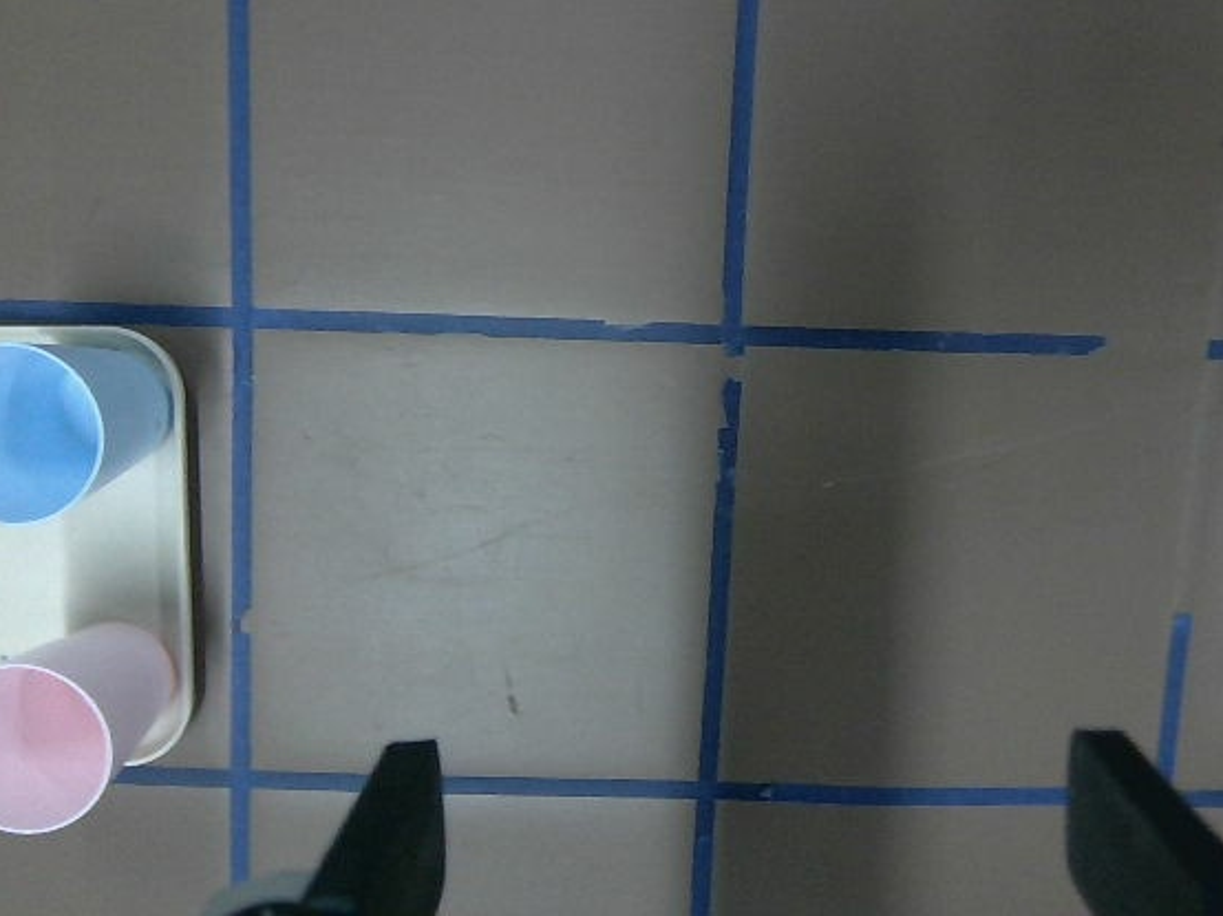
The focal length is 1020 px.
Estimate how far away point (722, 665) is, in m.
0.528
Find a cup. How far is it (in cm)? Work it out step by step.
Pixel: (54, 718)
Edge pixels: (31, 652), (94, 803)
Apparent span = sqrt((94 - 31)^2 + (803 - 652)^2) = 164 px
Physical span: about 7.1 cm
Distance from the camera = focal length * physical span / apparent span = 1020 * 7.1 / 164 = 44.2 cm
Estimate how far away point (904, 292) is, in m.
0.504
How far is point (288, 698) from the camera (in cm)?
52.6
